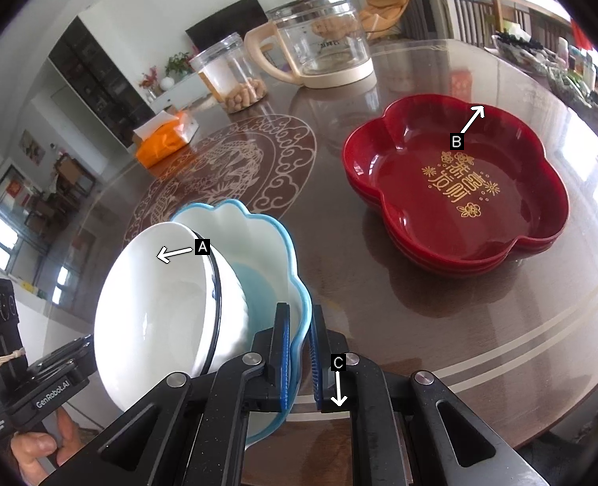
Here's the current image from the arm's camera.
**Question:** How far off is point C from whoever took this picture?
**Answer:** 63 mm

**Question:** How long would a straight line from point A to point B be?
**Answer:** 293 mm

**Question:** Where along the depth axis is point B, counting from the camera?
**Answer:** 152 mm

